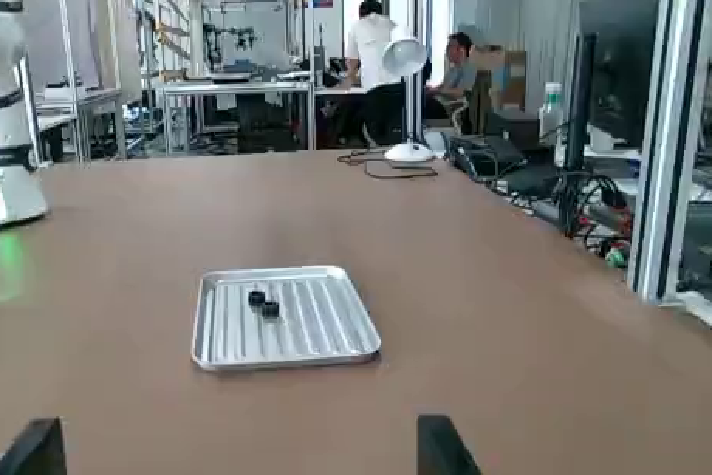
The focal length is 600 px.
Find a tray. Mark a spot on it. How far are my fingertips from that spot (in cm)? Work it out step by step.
Where the fingertips would meet: at (246, 418), depth ≈ 15.6 cm
Tray: at (324, 328), depth ≈ 67.2 cm
Forward = object depth − fingertip depth = 67.2 − 15.6 = 51.6 cm
Right of the fingertips ≈ 5.9 cm
Down from the fingertips ≈ 8.0 cm
Straight-line distance = √(forward² + right² + down²) = √(51.6² + 5.9² + 8.0²) = 52.5 cm
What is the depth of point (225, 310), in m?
0.735
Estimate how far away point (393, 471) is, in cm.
45.5
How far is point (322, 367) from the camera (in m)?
0.607
